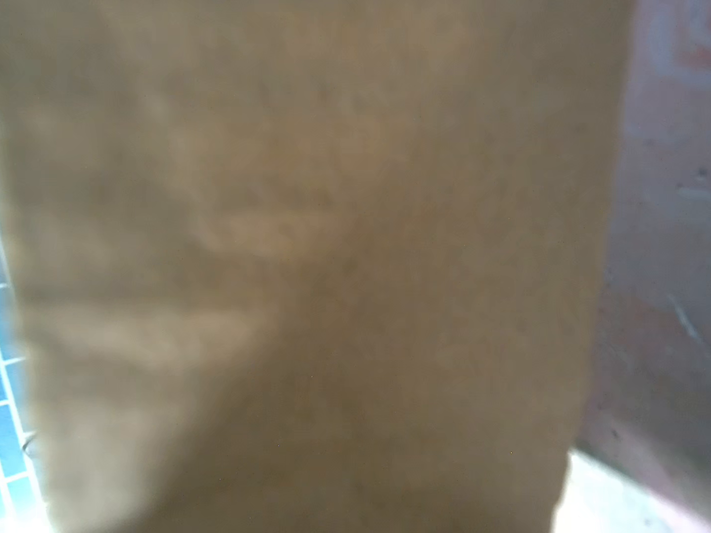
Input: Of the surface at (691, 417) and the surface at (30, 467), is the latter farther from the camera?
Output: Yes.
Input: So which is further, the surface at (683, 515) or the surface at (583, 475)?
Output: The surface at (583, 475).
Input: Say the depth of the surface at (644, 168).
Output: Approx. 79 millimetres.
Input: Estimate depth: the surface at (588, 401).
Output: Approx. 105 millimetres.
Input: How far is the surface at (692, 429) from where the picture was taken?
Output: Approx. 79 millimetres.
